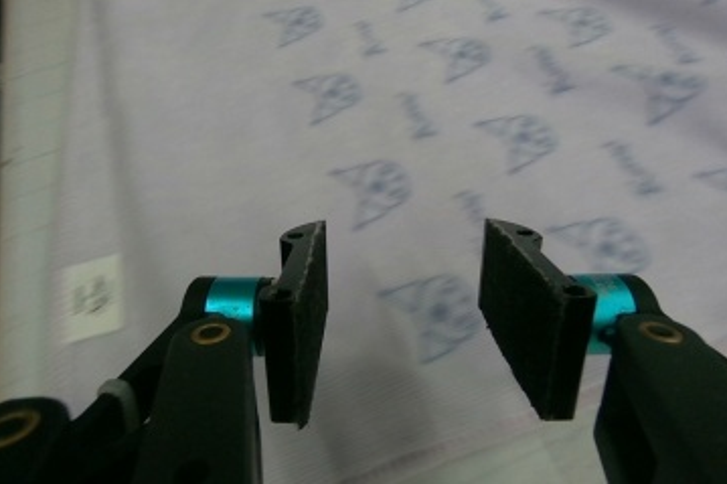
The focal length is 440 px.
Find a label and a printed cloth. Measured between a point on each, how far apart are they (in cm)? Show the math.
Label: pixel (92, 296), depth ≈ 15.3 cm
Printed cloth: pixel (497, 128), depth ≈ 18.0 cm
Offset across the image ≈ 16.4 cm
Depth offset = 18.0 − 15.3 = 2.7 cm
Straight-line distance = √(offset across the image² + depth offset²) = √(16.4² + 2.7²) = 16.6 cm
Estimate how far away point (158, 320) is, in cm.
14.7
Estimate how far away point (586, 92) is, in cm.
18.7
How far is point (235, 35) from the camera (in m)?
0.219
